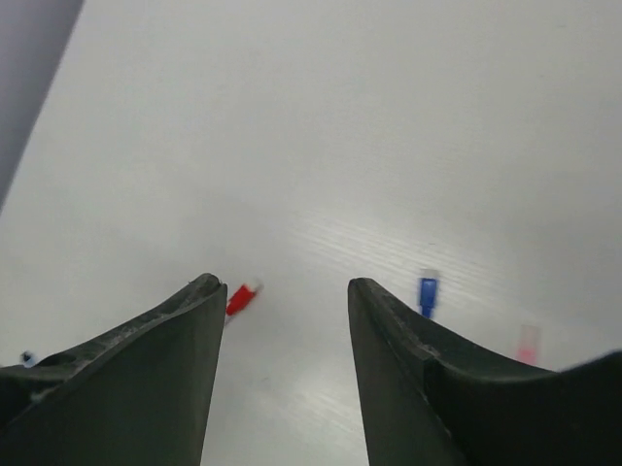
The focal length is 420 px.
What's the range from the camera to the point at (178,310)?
10.2 cm
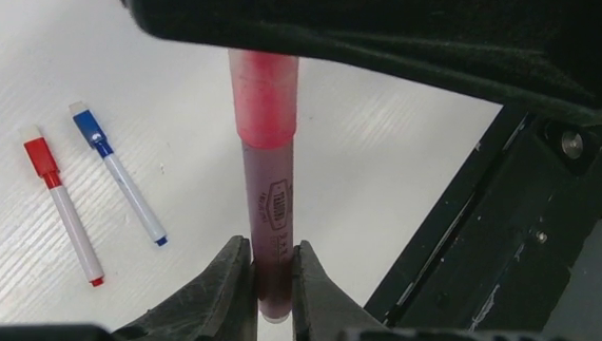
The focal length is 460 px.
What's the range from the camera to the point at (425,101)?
42.7 cm
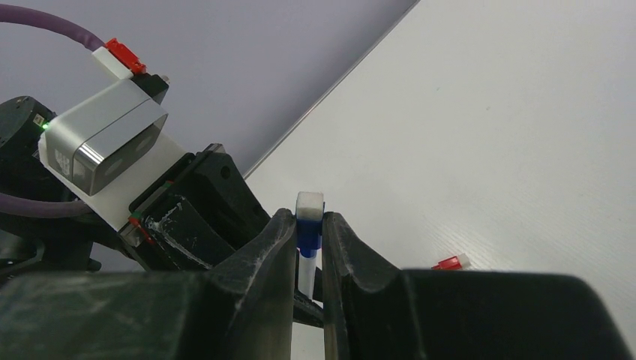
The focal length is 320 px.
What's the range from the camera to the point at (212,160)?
19.0 cm
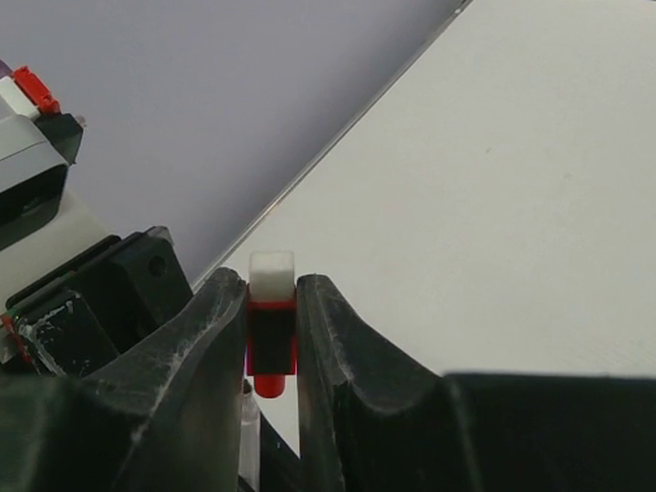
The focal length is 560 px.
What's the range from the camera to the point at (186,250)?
75.5 cm
